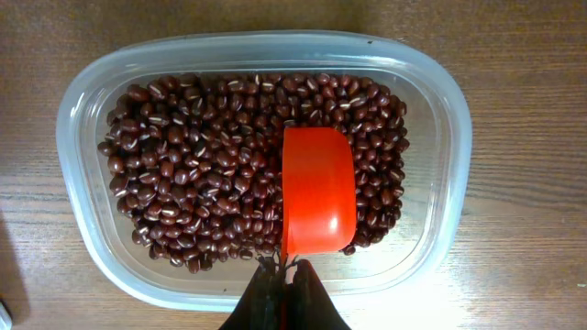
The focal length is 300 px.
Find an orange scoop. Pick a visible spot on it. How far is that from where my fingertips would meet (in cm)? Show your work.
Where the fingertips would meet: pixel (290, 273), depth: about 9.5 cm
Orange scoop: pixel (318, 172), depth: about 11.8 cm
Forward = object depth - fingertip depth = 11.8 - 9.5 = 2.3 cm
Right of the fingertips: about 1.1 cm
Down from the fingertips: about -3.1 cm
Total distance = sqrt(forward^2 + right^2 + down^2) = sqrt(2.3^2 + 1.1^2 + (-3.1)^2) = 4.0 cm
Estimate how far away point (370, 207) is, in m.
0.154
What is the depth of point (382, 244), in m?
0.213
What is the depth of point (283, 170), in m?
0.119
